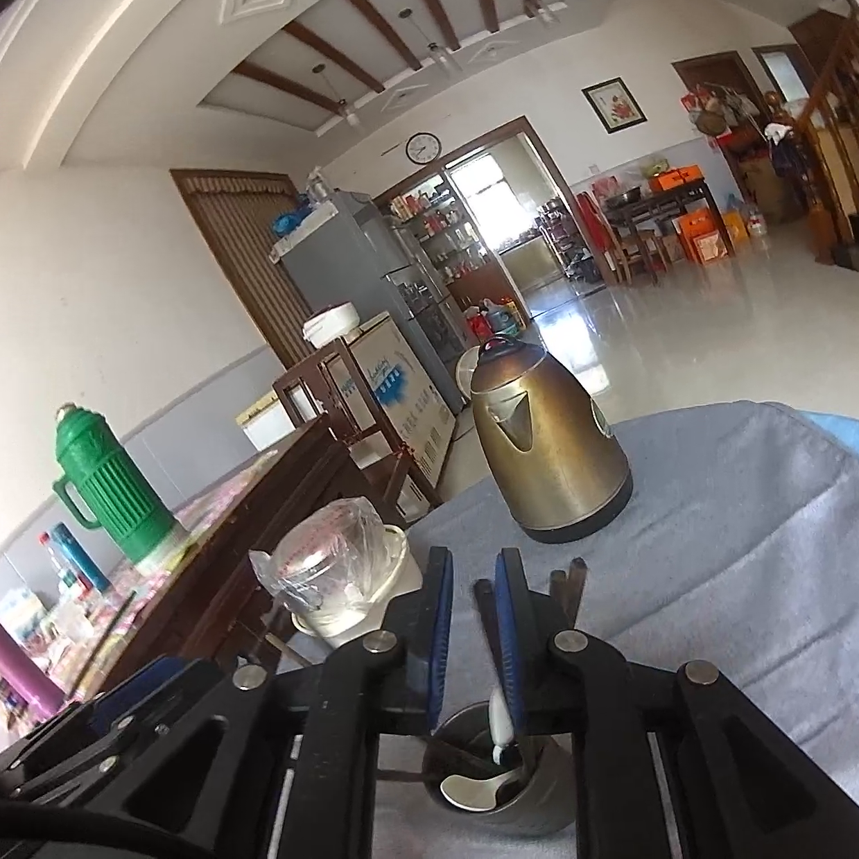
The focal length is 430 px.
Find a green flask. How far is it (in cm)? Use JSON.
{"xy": [148, 525], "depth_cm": 56.8}
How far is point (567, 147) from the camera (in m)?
3.471
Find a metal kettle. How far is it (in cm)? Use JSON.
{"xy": [559, 469], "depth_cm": 44.1}
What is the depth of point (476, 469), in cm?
219.6
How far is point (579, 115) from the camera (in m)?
3.255
